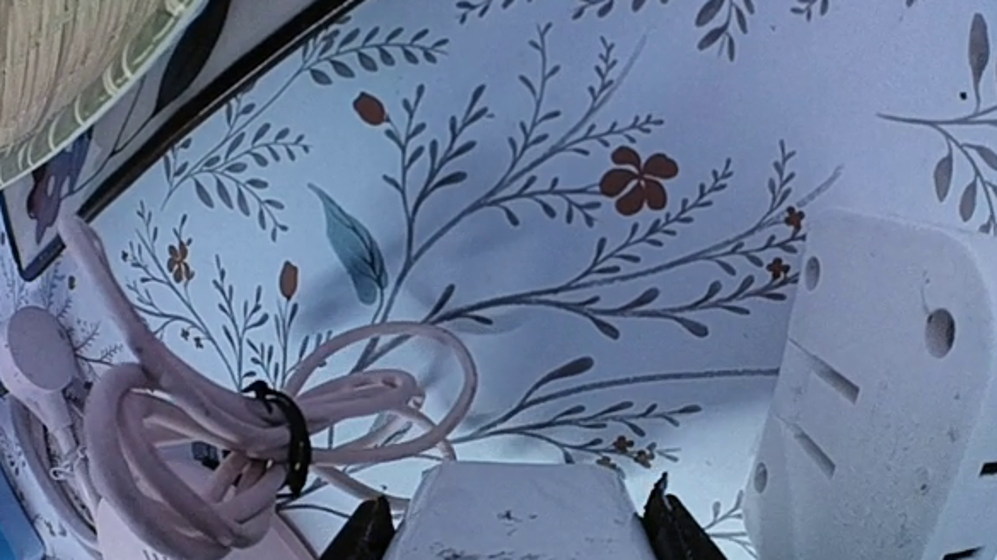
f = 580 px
Input: Suppose the right side of the image were blacked out. Would the adapter seen at (905, 420) be hidden?
Output: yes
Input: If this photo were printed and then turned round through a full circle, which side would the adapter seen at (905, 420) be on, right or left?
Output: right
Input: Taking image rows numbered from the bottom, is the row of the adapter seen at (905, 420) minus the row of the plug seen at (519, 559) positive or negative?
Output: positive
Input: Working up from the photo's lower edge, would the plug seen at (519, 559) be met later than the adapter seen at (905, 420)?
Output: no
